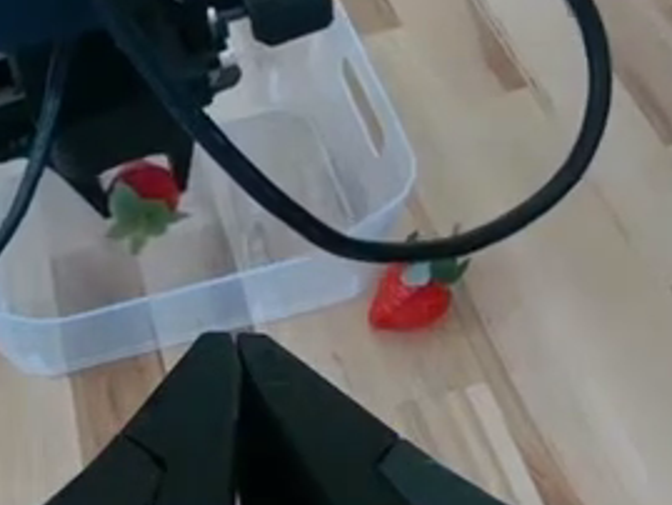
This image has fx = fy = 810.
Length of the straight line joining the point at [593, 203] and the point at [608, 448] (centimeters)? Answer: 11.7 cm
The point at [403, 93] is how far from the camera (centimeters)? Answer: 43.8 cm
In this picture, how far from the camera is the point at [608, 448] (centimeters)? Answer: 34.7 cm
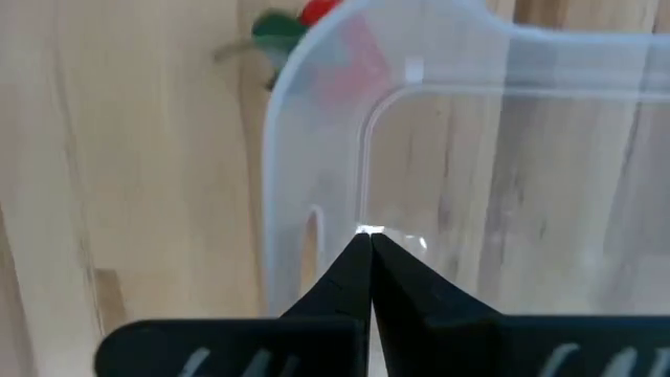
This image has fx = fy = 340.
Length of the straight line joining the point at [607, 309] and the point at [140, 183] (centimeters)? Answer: 19.6 cm
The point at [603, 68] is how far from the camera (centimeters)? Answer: 11.2 cm
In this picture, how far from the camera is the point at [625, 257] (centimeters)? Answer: 12.6 cm
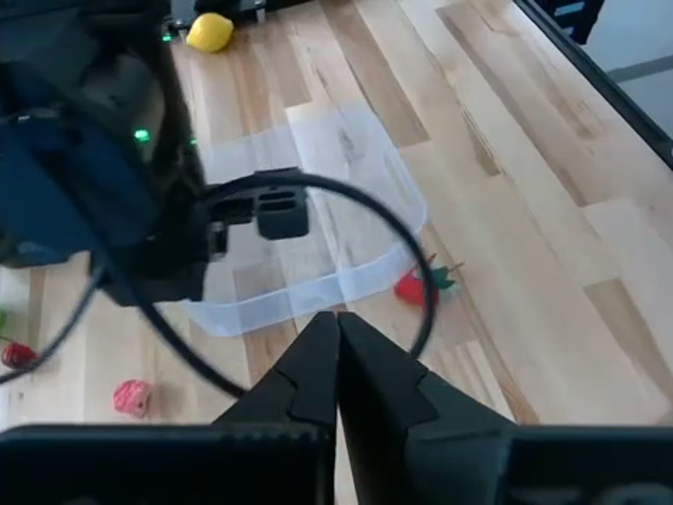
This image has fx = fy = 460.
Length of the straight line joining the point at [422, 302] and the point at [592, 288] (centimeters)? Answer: 13.0 cm
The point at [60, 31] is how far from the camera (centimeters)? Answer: 14.7 cm
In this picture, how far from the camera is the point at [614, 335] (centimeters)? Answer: 34.2 cm
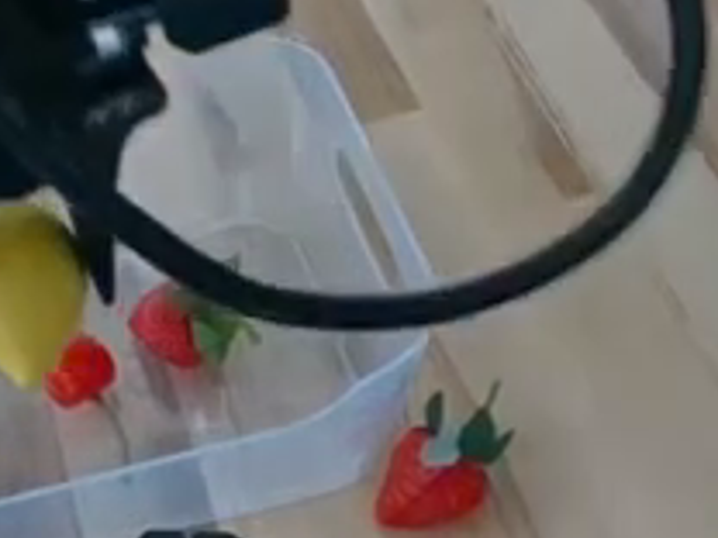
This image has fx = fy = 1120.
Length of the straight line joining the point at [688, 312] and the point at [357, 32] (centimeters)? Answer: 18.4 cm
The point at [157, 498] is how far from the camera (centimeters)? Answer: 33.3 cm
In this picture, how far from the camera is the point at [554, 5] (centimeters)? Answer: 51.7 cm
